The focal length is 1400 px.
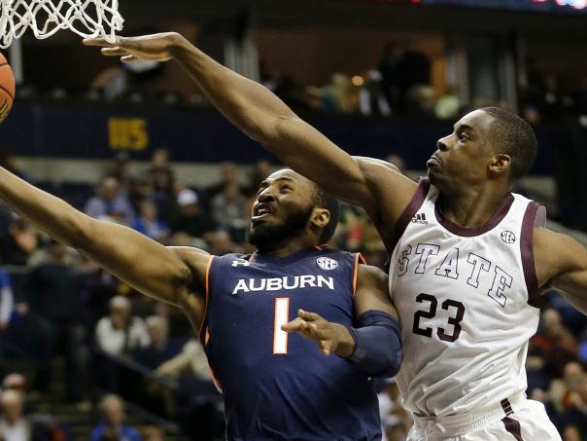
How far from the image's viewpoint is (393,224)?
17.1ft

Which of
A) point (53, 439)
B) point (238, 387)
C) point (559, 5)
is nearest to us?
point (238, 387)

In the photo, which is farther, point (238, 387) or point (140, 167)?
point (140, 167)

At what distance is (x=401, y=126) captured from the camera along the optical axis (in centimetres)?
1908

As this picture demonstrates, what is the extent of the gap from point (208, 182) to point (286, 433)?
44.4 feet

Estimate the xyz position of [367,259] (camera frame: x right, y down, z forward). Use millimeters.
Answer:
(749, 392, 14098)

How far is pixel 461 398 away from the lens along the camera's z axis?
504cm

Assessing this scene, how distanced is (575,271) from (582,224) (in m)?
14.7

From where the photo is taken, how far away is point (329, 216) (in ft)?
17.8

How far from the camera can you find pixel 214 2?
736 inches

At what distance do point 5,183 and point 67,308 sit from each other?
26.1 feet

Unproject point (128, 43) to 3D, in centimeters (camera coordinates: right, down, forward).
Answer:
(-57, -61, 487)

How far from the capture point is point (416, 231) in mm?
5133

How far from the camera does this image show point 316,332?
14.7 feet

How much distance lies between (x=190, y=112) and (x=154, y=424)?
22.7 ft

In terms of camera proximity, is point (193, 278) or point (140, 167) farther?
point (140, 167)

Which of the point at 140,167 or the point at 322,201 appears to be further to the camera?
the point at 140,167

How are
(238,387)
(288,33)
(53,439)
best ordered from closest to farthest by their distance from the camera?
1. (238,387)
2. (53,439)
3. (288,33)

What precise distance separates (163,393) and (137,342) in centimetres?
60

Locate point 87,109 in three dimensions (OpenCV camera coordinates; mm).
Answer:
(-2575, -1390, 17698)

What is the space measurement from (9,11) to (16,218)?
841 centimetres

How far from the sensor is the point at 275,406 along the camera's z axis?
4.96 metres

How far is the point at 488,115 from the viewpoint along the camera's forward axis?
5.21 meters
